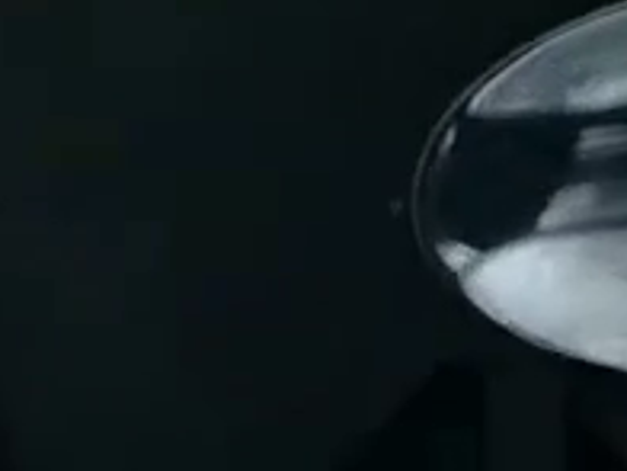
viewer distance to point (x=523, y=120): 0.136m
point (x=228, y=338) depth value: 0.151m
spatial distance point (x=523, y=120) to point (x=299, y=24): 0.032m
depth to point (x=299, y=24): 0.135m
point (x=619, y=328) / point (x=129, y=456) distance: 0.076m
